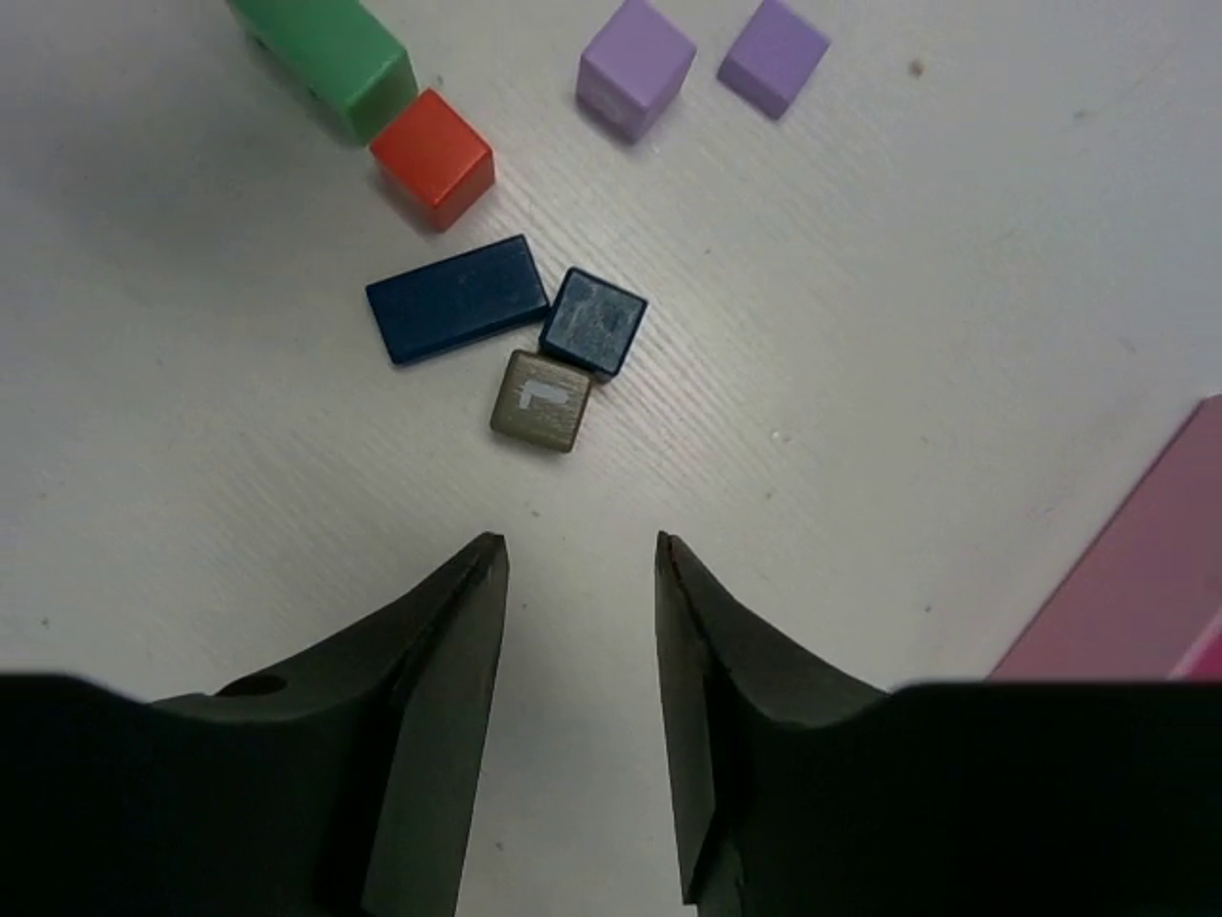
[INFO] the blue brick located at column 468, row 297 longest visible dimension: 0.059 meters
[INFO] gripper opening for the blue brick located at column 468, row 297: 0.030 meters
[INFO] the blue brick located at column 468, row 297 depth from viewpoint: 0.265 meters
